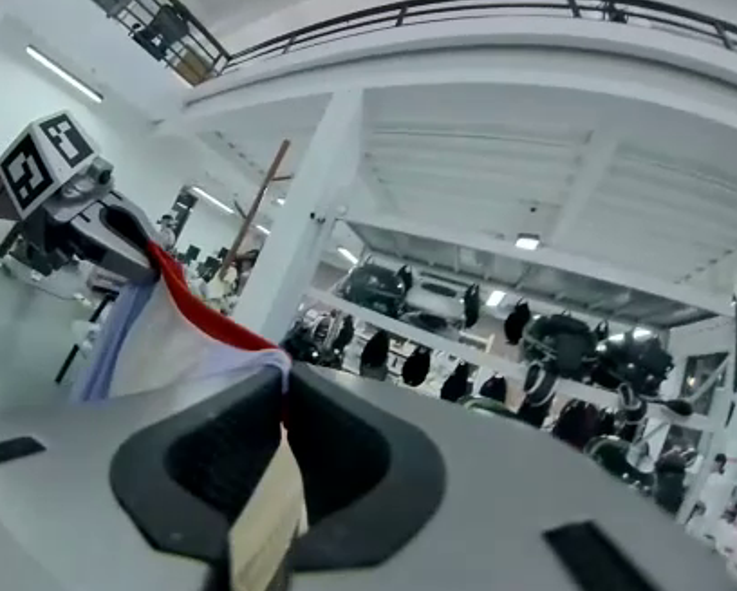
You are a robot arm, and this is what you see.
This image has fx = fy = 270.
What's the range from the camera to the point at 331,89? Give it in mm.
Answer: 1439
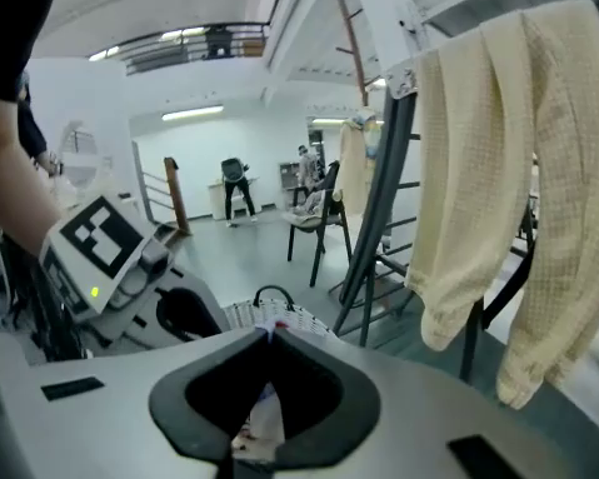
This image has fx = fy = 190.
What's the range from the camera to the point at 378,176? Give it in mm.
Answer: 341
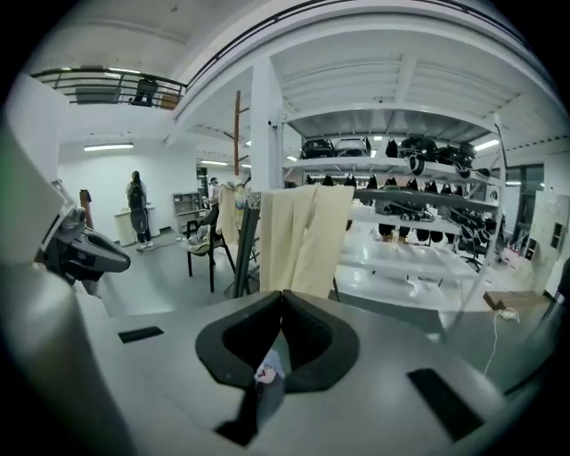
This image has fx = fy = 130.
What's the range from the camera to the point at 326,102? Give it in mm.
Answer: 1930
